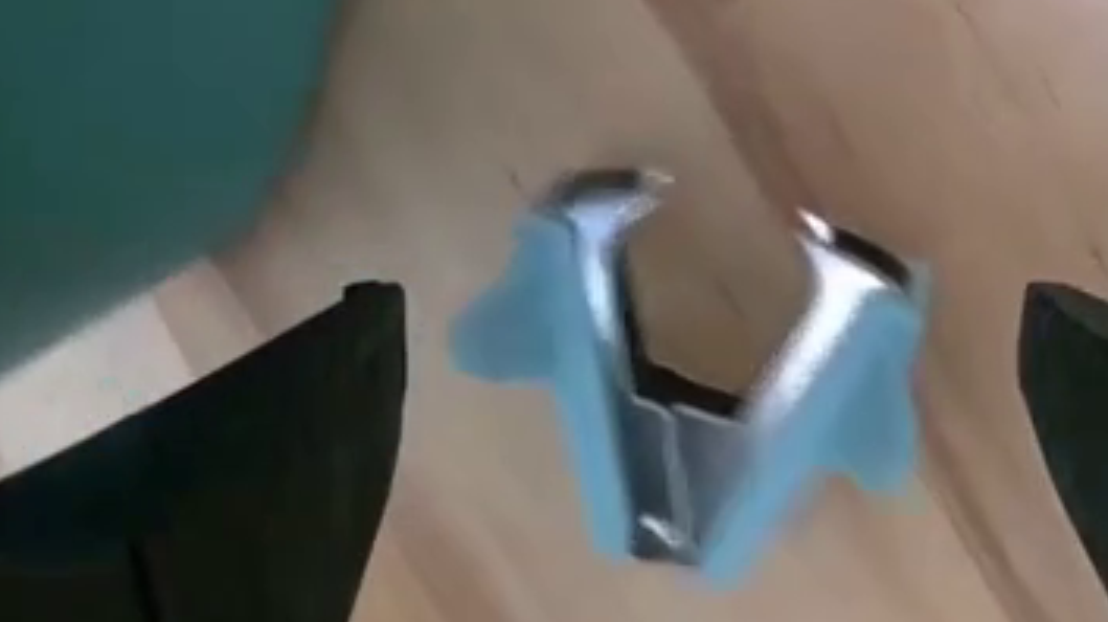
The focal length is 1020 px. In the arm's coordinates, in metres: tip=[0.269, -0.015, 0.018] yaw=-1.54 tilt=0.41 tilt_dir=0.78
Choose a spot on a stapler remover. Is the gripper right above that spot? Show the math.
Stapler remover: pixel (688, 409)
Spot straight below the gripper: (771, 291)
Gap right in the image ≈ -0.007 m
Gap up in the image ≈ -0.013 m
Image right, in the arm's axes = (cos(yaw), sin(yaw)) = (cos(-1.54), sin(-1.54)) = (0.031, -1.000)
Image up, in the arm's axes = (-sin(yaw), cos(yaw)) = (1.000, 0.031)
Move = gap right · image right + gap up · image up = -0.007 · (0.031, -1.000) + (-0.013) · (1.000, 0.031) = (-0.013, 0.007) m
Target = tip + move = (0.269, -0.015) + (-0.013, 0.007) = (0.256, -0.008) m
Length of the move = √((-0.013)² + 0.007²) = 0.015 m
Lined up (within 0.02 m)? 0.015 < 0.02, so yes
